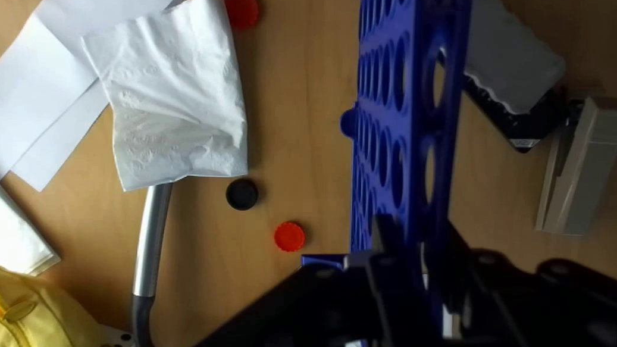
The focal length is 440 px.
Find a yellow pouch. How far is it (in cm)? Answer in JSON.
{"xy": [40, 336], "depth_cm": 40.8}
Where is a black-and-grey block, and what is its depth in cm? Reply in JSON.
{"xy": [513, 56], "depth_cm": 35.2}
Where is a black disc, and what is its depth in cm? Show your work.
Location: (242, 194)
Endpoints: (226, 199), (258, 189)
Apparent span = √((258 − 226)² + (199 − 189)²) = 34 px
True span ≈ 3.3 cm
Depth = focal length × true span / apparent span = 440 × 3.3 / 34 = 42.7 cm
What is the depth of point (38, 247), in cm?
44.3
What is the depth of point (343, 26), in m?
0.389
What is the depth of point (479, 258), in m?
0.128
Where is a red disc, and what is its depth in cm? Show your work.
Location: (242, 9)
Endpoints: (227, 14), (261, 5)
Apparent span = √((261 − 227)² + (14 − 5)²) = 35 px
True span ≈ 3.1 cm
Depth = focal length × true span / apparent span = 440 × 3.1 / 35 = 39.0 cm
